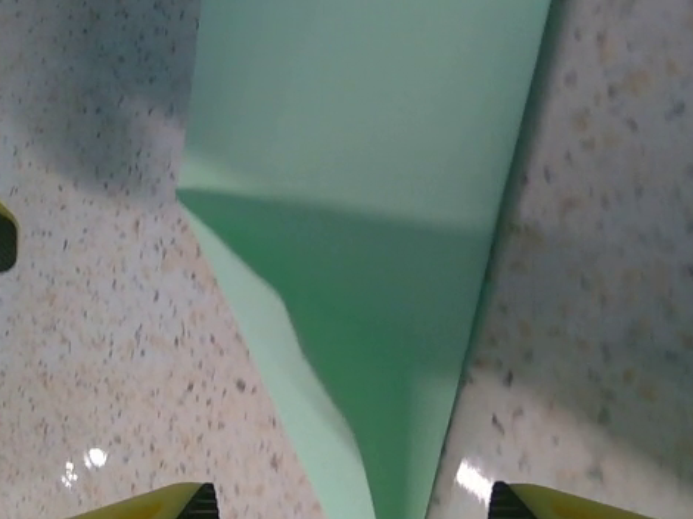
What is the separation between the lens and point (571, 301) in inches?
4.45

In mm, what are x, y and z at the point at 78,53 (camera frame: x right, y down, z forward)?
(-98, -75, 214)

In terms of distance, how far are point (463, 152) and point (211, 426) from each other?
11.2cm

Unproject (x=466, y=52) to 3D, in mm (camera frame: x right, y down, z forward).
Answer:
(26, -44, 125)

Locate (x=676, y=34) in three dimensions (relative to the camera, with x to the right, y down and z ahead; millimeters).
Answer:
(58, -39, 103)

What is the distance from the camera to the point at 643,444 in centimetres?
10.5

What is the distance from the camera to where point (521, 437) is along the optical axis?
0.390 feet

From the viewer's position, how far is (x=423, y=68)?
0.13m

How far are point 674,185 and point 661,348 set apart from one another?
0.03m

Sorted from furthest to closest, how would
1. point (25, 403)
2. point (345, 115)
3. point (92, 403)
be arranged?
1. point (25, 403)
2. point (92, 403)
3. point (345, 115)

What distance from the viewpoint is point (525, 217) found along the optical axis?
4.65 inches

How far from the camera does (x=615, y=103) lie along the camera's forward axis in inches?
4.27

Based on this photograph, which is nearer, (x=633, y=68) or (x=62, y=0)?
(x=633, y=68)

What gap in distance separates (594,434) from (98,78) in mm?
193

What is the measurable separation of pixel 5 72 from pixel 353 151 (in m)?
0.19

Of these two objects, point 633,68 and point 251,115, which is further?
point 251,115

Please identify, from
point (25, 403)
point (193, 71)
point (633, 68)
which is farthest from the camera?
point (25, 403)

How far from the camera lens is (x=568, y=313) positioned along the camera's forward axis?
0.372 feet

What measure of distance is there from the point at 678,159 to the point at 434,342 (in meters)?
0.06

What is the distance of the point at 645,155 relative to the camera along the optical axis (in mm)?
105

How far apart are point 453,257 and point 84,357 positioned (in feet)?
0.51

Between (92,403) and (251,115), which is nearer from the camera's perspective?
(251,115)

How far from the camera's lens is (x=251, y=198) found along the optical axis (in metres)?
0.16
